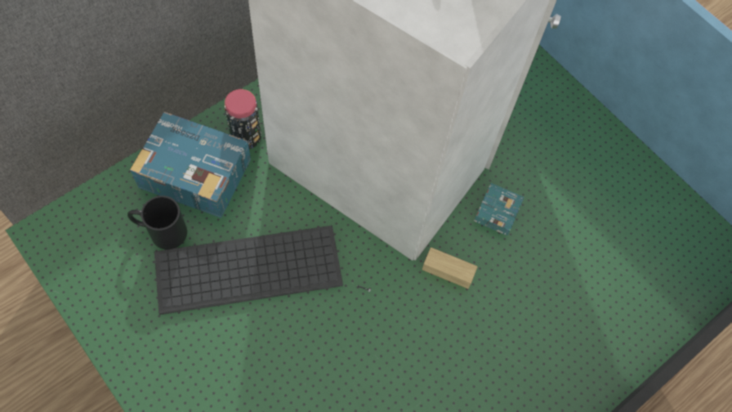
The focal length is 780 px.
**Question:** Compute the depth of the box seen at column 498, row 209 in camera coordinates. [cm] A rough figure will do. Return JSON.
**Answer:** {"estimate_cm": 161}

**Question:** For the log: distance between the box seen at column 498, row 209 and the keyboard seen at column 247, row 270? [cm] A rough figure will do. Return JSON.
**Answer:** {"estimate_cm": 53}

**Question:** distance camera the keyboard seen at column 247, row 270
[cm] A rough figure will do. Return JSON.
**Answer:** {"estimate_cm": 153}

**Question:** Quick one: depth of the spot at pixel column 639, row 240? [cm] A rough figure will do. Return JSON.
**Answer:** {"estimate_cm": 162}

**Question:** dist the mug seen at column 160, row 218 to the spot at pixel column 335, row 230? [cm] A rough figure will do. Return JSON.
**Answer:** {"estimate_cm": 36}

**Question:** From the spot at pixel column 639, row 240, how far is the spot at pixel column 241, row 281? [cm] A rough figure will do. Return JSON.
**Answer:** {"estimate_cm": 82}

